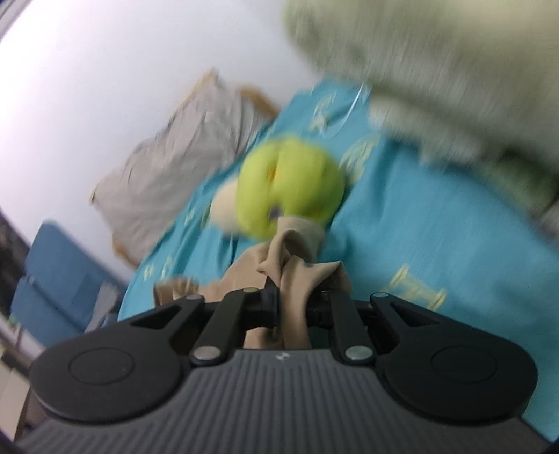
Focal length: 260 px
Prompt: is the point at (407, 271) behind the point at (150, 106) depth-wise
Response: No

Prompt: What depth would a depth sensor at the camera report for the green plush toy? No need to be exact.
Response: From the viewpoint of this photo, the green plush toy is 223 mm away.

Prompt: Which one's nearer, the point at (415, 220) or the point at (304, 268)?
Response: Comparing the point at (415, 220) with the point at (304, 268), the nearer to the camera is the point at (304, 268).

